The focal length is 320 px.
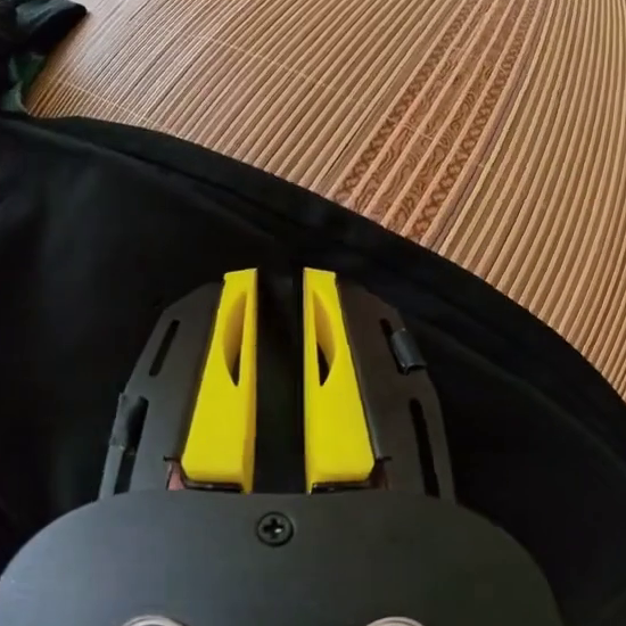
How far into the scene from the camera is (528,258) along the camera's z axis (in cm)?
17.3

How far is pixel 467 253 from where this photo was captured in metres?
0.176

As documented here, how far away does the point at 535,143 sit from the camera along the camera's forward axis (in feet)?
0.563

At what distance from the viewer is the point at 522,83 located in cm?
17.1

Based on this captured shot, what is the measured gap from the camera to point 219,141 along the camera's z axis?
19.2cm

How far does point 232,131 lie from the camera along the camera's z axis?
188 mm

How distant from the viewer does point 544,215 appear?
173 mm

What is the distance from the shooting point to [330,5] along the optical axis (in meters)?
0.185
